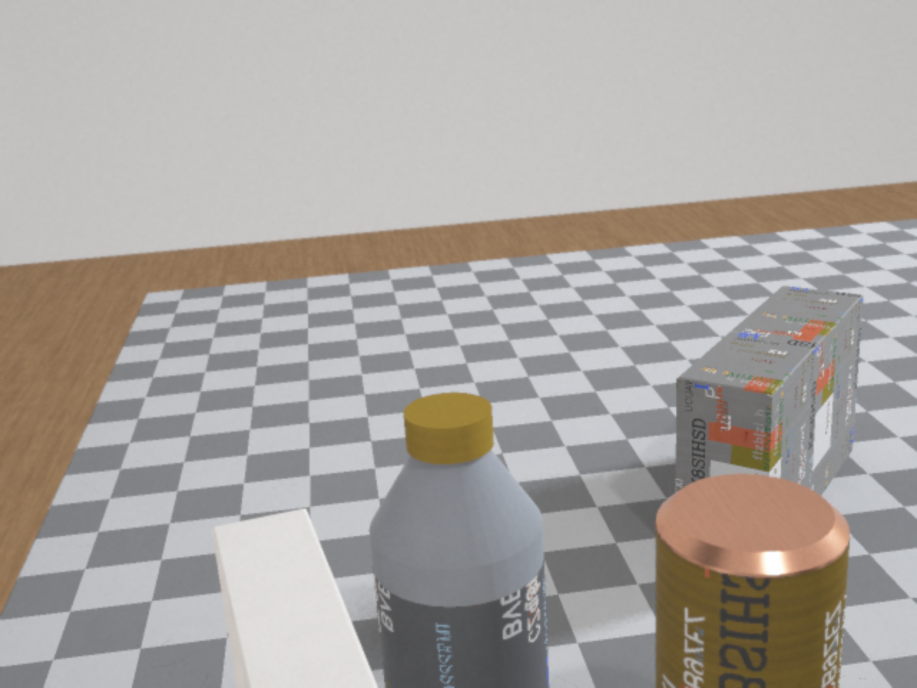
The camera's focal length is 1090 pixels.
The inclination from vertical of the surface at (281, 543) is 90 deg.
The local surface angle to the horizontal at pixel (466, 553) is 58 deg.
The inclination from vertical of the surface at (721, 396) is 0 deg.
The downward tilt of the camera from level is 20 deg.
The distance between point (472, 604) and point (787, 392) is 21.1cm.
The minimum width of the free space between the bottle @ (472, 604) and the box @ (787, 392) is 13.4cm.
